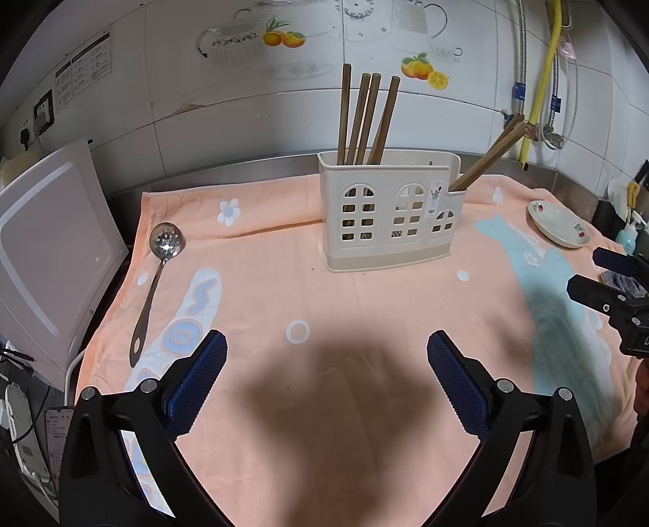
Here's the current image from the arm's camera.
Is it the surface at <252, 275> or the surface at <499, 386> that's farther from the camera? the surface at <252, 275>
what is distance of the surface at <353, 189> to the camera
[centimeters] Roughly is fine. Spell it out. twenty-six centimetres
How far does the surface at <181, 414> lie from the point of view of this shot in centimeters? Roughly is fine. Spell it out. six centimetres
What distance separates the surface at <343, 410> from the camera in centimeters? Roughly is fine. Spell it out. nineteen centimetres
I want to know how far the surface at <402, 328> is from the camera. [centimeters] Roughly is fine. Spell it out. twenty-six centimetres
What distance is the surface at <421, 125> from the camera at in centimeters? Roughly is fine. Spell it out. thirty-nine centimetres
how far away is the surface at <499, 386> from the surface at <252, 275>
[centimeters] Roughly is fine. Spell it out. thirty-one centimetres
